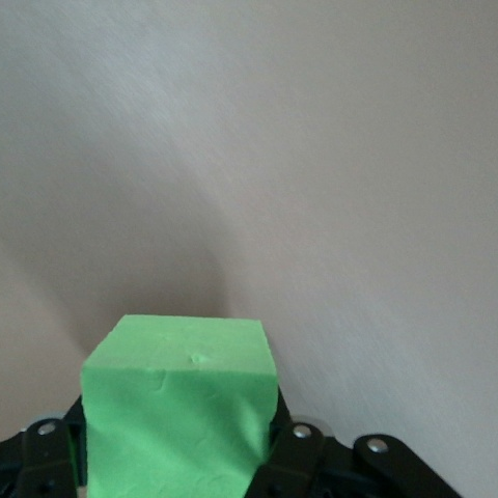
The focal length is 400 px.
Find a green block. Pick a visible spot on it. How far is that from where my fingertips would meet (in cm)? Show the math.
Where the fingertips would meet: pixel (185, 405), depth ≈ 16.4 cm
Green block: pixel (181, 389), depth ≈ 11.7 cm
Forward = object depth - fingertip depth = 11.7 - 16.4 = -4.7 cm
Right of the fingertips ≈ 0.2 cm
Down from the fingertips ≈ -2.2 cm
Total distance = √(forward² + right² + down²) = √((-4.7)² + 0.2² + (-2.2)²) = 5.2 cm
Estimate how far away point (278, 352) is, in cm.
21.1
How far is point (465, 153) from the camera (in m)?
0.199
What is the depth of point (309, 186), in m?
0.202
